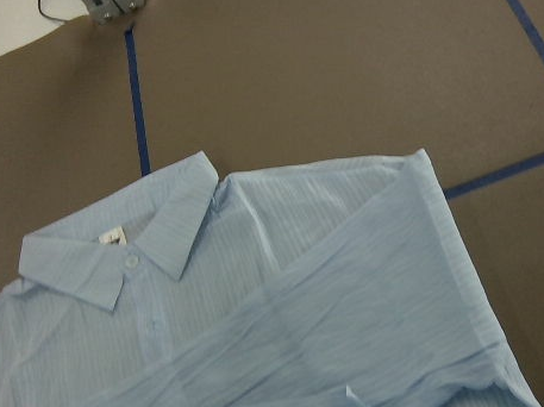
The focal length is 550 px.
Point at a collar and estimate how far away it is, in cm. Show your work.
Pixel: (82, 269)
Endpoints: (46, 286), (209, 204)
Apparent size = √((209 - 46)² + (286 - 204)²) = 182 px
Actual size ≈ 17.4 cm
Distance = focal length · actual size / apparent size = 550 · 17.4 / 182 = 52.6 cm
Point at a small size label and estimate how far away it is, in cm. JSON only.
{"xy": [114, 237], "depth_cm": 52.9}
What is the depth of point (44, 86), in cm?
64.7
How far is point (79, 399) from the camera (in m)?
0.460
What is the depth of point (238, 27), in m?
0.611
